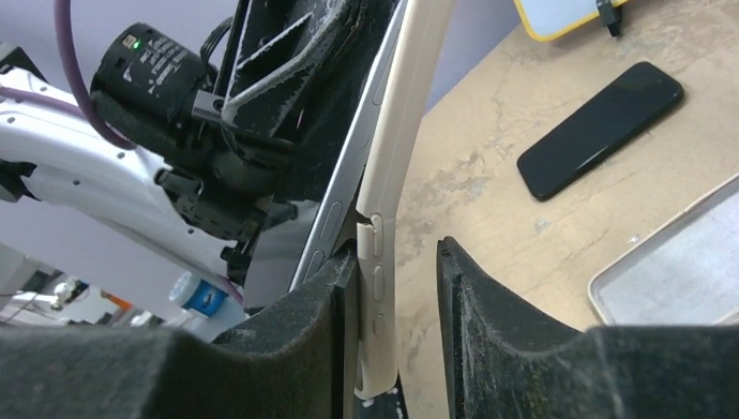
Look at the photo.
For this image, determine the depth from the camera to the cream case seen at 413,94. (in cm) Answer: 11.4 cm.
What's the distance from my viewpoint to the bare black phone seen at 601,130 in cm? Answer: It's roughly 38.5 cm from the lens.
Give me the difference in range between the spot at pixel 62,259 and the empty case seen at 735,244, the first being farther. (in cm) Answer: The spot at pixel 62,259 is 72.1 cm farther back.
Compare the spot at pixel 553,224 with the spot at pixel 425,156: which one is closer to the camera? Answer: The spot at pixel 553,224 is nearer.
